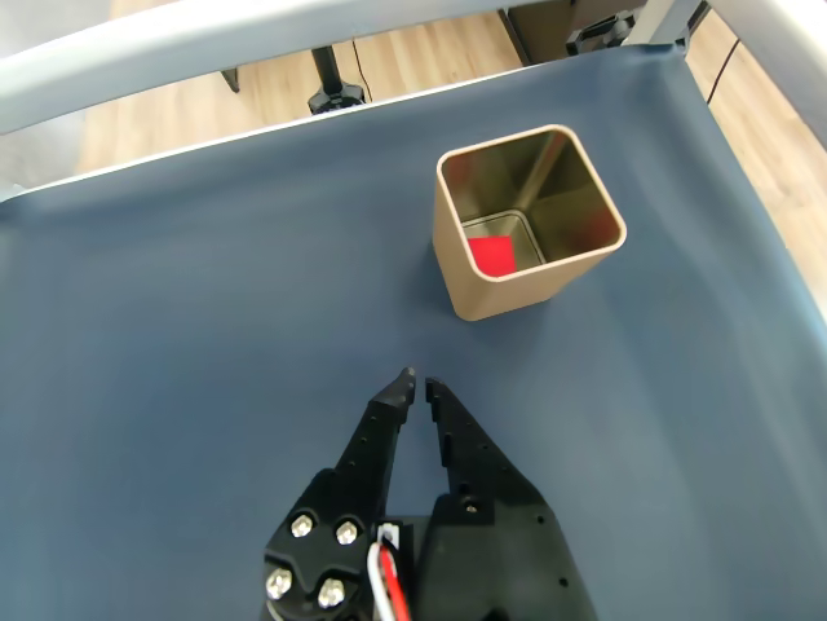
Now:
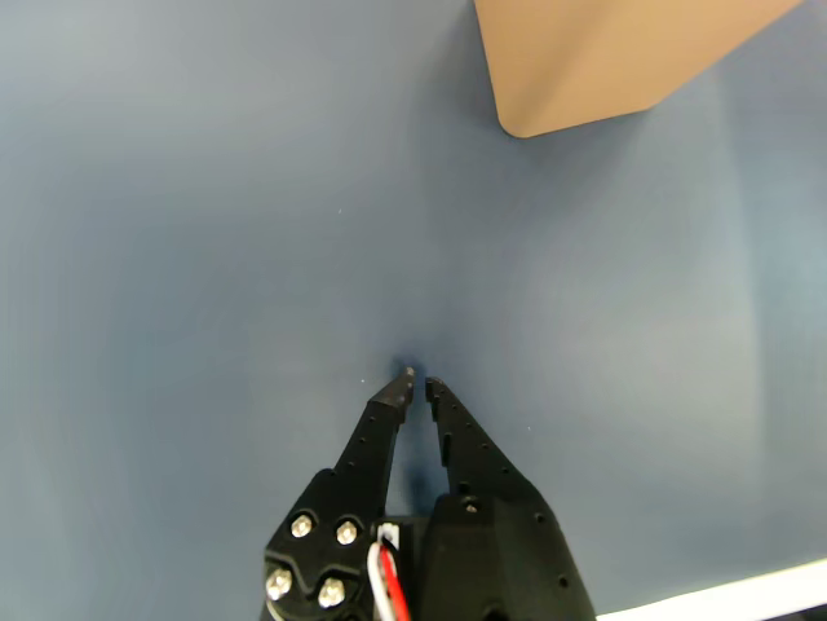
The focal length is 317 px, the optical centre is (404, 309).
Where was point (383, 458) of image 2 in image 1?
on the gripper
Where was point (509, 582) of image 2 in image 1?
on the gripper
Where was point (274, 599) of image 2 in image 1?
on the gripper
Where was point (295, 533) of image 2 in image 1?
on the gripper
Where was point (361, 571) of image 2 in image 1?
on the gripper
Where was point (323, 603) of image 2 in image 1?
on the gripper
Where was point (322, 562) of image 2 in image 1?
on the gripper
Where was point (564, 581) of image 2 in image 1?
on the gripper
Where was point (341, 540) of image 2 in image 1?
on the gripper
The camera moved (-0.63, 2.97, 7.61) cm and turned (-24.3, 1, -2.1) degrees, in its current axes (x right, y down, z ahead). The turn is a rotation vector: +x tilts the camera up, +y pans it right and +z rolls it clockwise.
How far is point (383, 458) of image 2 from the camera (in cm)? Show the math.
Match in image 1: it moves with the camera, so can't triangulate
Estimated depth ~ 9.1 cm
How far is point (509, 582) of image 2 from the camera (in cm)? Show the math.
Match in image 1: it moves with the camera, so can't triangulate
Estimated depth ~ 6.1 cm
